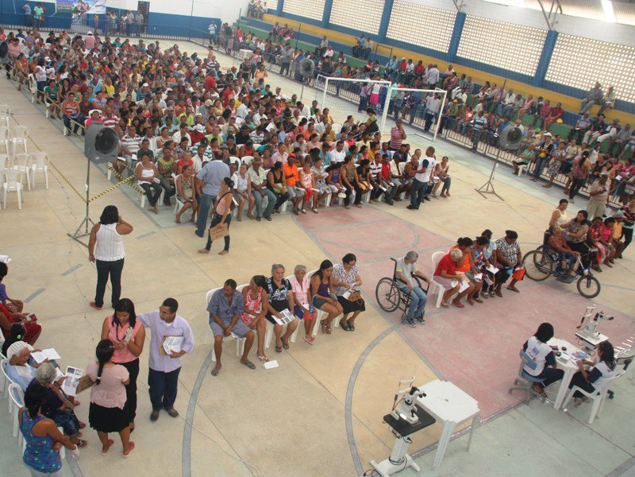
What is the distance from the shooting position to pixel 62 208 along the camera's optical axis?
37.1ft

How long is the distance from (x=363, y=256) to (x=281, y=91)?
16.7m

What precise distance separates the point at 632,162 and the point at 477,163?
190 inches

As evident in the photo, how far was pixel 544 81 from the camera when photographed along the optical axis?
25250mm

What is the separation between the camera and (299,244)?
11609 millimetres

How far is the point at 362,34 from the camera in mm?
32594

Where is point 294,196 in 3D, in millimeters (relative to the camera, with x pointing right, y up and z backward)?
(-523, 930, -12781)

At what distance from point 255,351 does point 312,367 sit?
0.83 meters

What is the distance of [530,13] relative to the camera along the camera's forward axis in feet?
84.0

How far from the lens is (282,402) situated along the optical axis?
7.19m

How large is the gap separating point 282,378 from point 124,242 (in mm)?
4515

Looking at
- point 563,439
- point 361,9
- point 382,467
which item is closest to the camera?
point 382,467

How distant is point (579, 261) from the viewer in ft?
38.2

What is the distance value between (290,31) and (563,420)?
32593 millimetres

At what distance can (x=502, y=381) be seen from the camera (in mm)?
8422

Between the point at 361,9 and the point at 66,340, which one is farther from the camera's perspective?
the point at 361,9

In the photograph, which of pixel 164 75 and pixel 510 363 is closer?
pixel 510 363

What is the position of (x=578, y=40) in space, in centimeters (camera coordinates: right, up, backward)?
(1089, 823, -2391)

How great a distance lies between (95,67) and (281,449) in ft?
57.1

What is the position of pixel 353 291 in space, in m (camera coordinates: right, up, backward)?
(0.55, -0.81, -8.80)

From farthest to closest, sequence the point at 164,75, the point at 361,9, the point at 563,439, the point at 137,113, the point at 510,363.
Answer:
the point at 361,9 → the point at 164,75 → the point at 137,113 → the point at 510,363 → the point at 563,439

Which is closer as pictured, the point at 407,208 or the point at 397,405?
the point at 397,405

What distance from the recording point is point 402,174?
49.8 ft
